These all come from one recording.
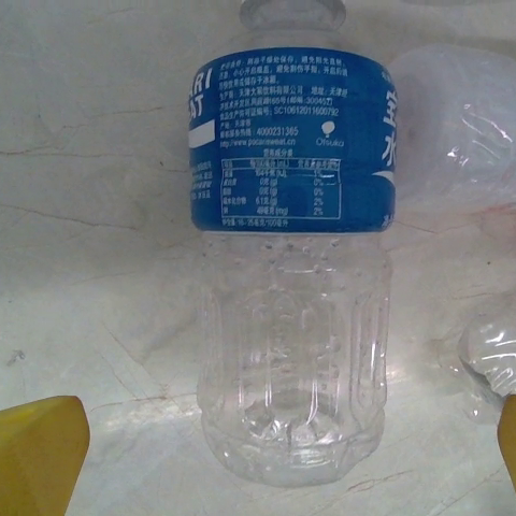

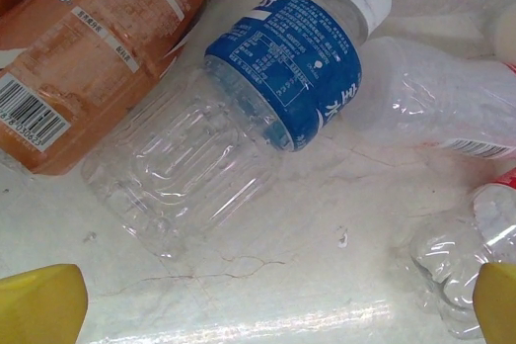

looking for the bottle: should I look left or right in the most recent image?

left

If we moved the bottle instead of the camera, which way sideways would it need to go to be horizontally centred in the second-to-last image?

left

